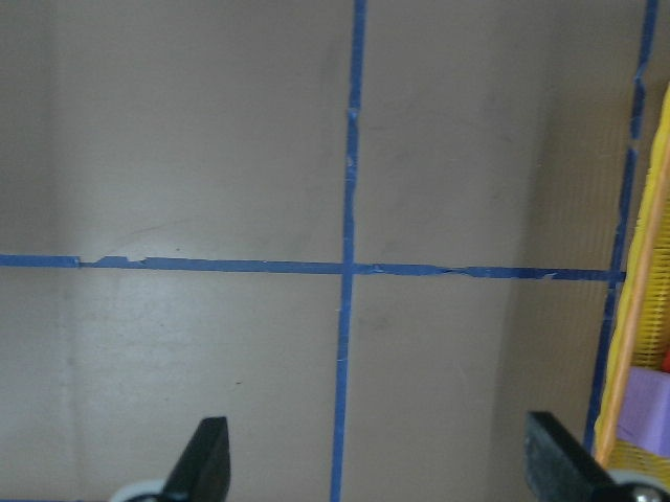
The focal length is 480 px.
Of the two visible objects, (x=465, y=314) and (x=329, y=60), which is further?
(x=465, y=314)

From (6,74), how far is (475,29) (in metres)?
0.38

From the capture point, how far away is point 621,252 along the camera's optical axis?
1.383ft

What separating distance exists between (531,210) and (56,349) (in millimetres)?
433

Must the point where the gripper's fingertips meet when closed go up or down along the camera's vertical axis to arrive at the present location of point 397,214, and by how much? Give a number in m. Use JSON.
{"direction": "up", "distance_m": 0.088}

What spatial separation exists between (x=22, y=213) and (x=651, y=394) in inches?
21.53

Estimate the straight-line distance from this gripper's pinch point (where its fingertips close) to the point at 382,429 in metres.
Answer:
0.31

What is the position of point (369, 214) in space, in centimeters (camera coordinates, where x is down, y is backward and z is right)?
(-2.8, -41.1, 2.3)

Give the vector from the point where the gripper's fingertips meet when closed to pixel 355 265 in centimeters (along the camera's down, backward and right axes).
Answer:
(-4.5, -25.9, 0.1)

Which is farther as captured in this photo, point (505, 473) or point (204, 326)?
point (505, 473)

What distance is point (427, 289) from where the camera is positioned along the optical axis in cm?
42.4

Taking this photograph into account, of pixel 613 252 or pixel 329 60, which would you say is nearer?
pixel 329 60

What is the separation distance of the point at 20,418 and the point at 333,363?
291mm

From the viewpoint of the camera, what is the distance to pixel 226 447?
143mm

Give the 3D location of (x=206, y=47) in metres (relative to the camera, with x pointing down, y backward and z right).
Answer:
(-0.159, -0.383, -0.107)

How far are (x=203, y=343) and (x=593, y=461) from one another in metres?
0.36

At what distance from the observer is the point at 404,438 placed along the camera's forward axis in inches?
17.75

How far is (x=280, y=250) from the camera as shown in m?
0.41

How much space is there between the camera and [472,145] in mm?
402

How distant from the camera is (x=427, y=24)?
0.38 metres

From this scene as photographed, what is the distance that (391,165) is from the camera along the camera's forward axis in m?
0.40

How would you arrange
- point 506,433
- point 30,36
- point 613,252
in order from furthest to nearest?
point 506,433, point 613,252, point 30,36

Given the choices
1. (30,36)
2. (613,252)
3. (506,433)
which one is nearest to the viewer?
(30,36)

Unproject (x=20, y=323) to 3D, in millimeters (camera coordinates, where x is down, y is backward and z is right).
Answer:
(67, -423, -282)

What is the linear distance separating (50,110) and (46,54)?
0.04 m

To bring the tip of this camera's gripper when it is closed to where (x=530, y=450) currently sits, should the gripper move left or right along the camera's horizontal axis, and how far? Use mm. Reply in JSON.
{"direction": "right", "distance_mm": 45}

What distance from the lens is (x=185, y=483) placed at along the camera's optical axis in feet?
0.36
